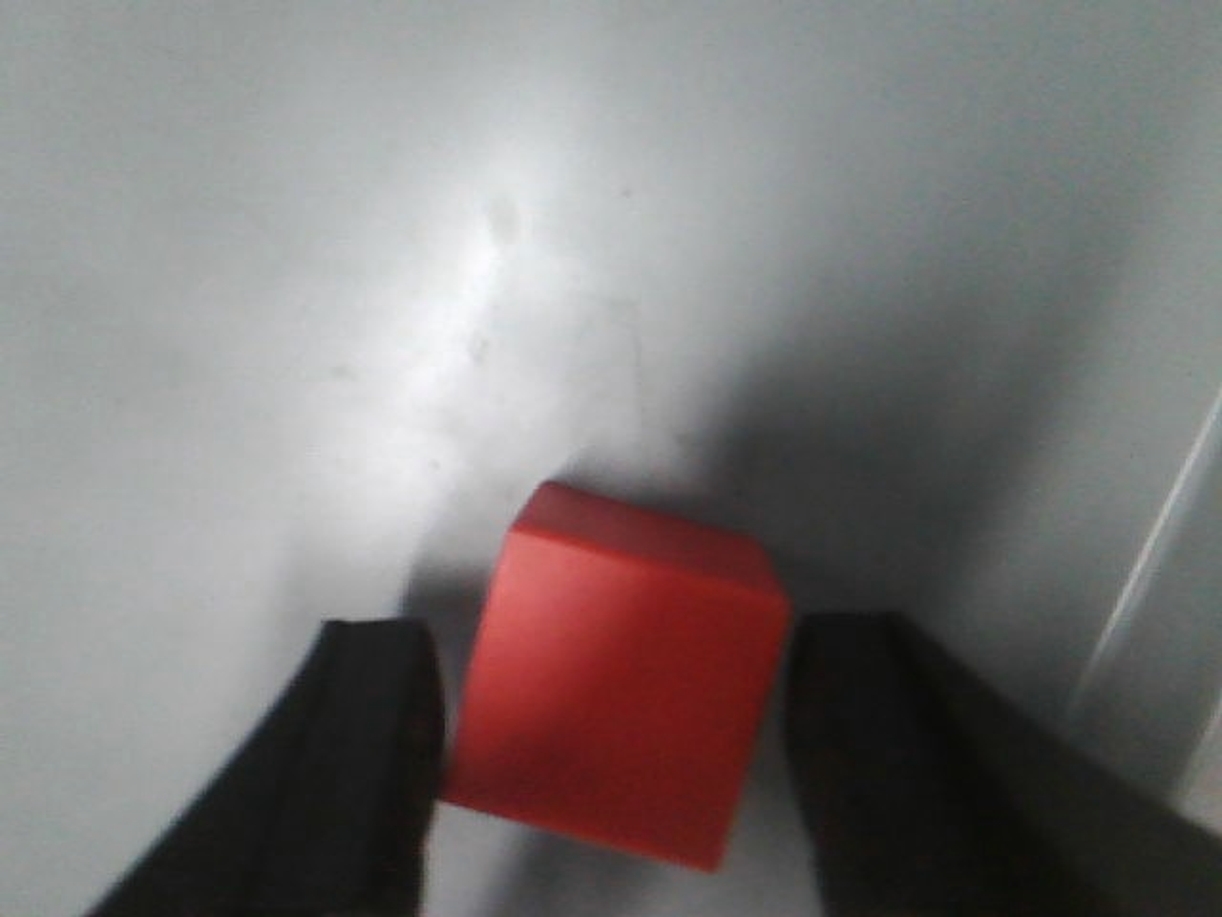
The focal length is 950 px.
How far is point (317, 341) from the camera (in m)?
0.159
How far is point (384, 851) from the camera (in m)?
0.078
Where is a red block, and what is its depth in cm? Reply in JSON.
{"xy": [634, 625], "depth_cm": 11.5}
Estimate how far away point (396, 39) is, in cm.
15.3
